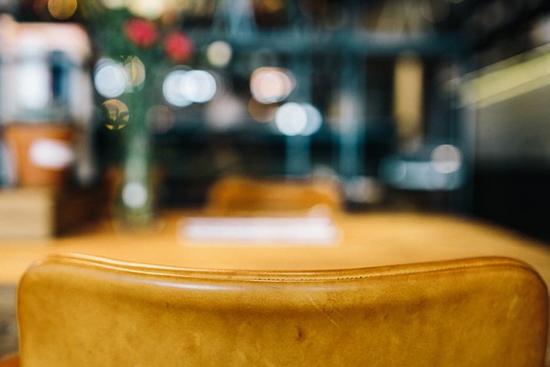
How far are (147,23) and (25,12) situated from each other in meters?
1.03

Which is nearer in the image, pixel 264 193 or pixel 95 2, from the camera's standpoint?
pixel 95 2

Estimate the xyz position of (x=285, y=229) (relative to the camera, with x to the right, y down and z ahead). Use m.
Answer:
(0.03, 0.13, 1.60)

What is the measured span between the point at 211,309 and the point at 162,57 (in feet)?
4.17

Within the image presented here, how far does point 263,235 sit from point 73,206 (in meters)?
0.57

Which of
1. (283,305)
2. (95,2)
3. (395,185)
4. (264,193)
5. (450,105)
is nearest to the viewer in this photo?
(283,305)

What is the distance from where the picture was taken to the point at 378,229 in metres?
1.80

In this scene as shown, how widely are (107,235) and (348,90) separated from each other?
454cm

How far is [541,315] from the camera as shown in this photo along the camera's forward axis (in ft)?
1.84

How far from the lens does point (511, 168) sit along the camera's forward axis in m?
7.07

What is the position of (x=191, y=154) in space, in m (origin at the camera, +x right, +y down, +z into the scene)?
(-0.92, -0.32, 6.47)

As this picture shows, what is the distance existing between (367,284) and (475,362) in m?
0.14

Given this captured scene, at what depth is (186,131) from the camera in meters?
6.13

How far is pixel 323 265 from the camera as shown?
113 cm

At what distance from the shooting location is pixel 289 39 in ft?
18.7

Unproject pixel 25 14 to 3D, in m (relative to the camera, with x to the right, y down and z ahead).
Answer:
(-0.99, -0.67, 2.35)

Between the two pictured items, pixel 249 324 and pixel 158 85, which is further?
pixel 158 85

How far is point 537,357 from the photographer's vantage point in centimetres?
57

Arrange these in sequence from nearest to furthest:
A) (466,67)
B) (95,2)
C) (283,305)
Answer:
(283,305)
(95,2)
(466,67)

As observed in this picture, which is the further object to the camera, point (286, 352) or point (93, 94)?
point (93, 94)

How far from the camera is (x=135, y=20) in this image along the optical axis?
1606 mm

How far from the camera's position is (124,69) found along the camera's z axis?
5.39 feet

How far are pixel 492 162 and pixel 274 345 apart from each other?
8036 millimetres
